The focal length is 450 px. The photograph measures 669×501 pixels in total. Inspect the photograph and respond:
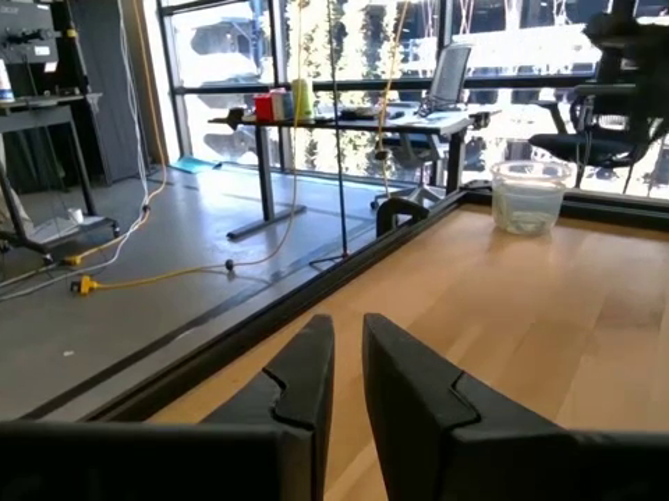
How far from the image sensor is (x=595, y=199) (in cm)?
73.5

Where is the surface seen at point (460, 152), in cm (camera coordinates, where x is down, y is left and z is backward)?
(-49.5, -62.9, -234.4)

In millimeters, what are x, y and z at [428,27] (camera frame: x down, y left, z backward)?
(-1465, -608, -3022)

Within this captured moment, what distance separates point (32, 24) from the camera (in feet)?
7.775

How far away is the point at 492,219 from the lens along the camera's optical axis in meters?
0.732

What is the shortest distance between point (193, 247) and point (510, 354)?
8.552ft

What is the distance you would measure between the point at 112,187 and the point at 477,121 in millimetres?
3198

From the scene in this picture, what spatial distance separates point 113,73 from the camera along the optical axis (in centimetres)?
368.1

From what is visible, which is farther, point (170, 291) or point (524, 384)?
point (170, 291)

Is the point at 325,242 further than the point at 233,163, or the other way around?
the point at 233,163

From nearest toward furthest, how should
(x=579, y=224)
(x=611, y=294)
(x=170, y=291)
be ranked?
(x=611, y=294)
(x=579, y=224)
(x=170, y=291)

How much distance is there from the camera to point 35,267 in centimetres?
254.8

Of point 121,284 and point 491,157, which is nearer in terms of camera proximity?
point 121,284

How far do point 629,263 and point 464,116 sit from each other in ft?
6.162

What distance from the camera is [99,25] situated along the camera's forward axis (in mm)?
3501

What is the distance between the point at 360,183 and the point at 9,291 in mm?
2566

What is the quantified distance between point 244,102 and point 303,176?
2.876ft

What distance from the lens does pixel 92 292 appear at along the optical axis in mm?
2268

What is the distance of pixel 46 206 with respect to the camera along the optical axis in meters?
3.238

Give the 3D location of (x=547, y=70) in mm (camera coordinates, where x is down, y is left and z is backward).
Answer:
(-1053, -1232, -2747)

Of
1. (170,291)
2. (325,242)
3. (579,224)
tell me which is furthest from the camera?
(325,242)

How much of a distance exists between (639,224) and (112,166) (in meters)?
4.039

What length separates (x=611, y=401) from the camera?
35.2 centimetres
